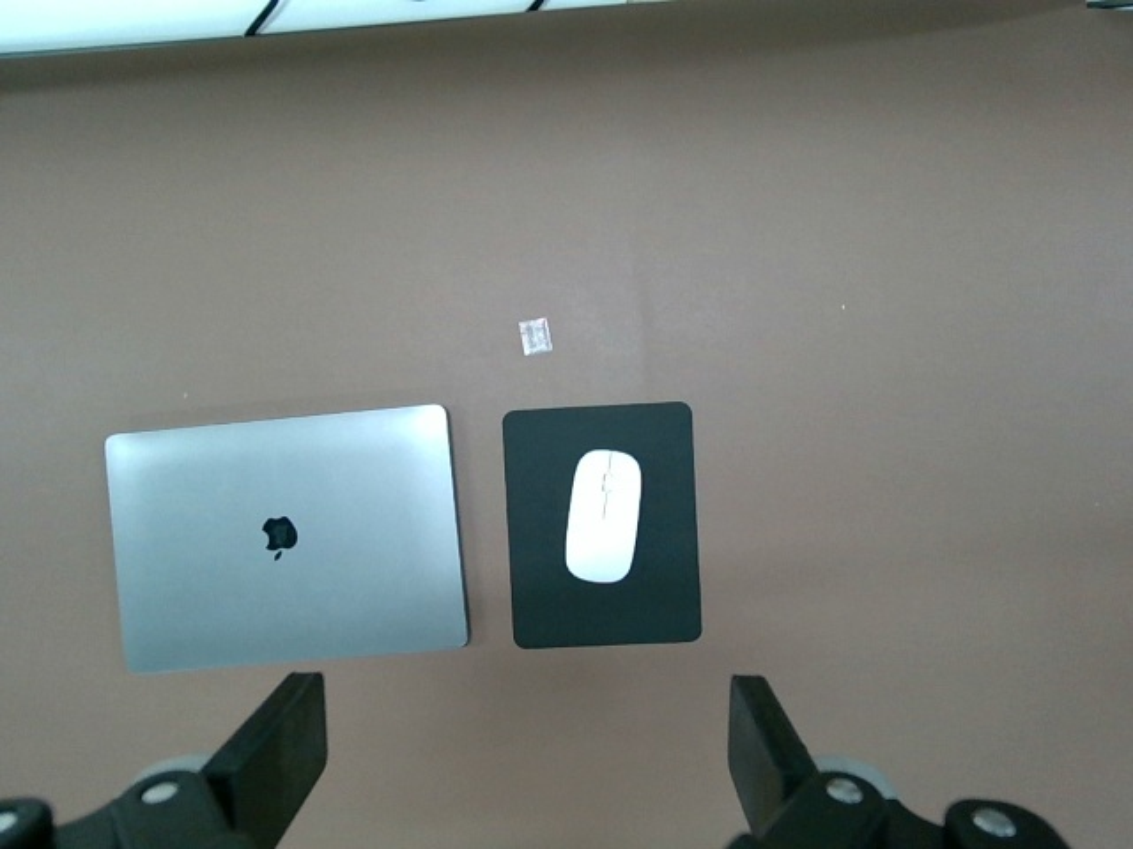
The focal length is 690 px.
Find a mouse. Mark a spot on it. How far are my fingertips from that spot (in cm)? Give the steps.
Where the fingertips would meet: pixel (529, 691), depth: about 16.4 cm
Mouse: pixel (602, 517), depth: about 57.5 cm
Ahead = object depth - fingertip depth = 57.5 - 16.4 = 41.1 cm
Right of the fingertips: about 3.6 cm
Down from the fingertips: about 0.9 cm
Straight-line distance = sqrt(ahead^2 + right^2 + down^2) = sqrt(41.1^2 + 3.6^2 + 0.9^2) = 41.3 cm
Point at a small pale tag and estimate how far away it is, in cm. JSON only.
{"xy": [533, 335], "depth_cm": 59.3}
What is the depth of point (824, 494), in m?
0.587
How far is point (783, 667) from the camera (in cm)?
58.9
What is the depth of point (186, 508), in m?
0.591
